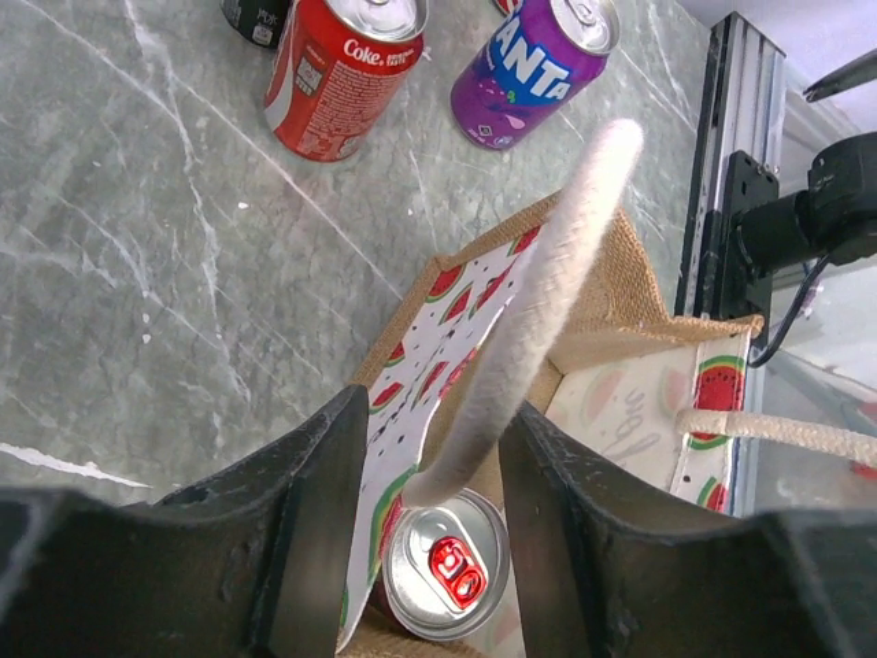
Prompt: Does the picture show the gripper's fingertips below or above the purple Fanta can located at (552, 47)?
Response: Below

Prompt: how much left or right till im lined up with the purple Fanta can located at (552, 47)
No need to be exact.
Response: Right by 6 centimeters

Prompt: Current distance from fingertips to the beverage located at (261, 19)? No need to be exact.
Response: Around 28 centimeters

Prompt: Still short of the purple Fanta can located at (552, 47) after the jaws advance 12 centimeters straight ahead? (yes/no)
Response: Yes

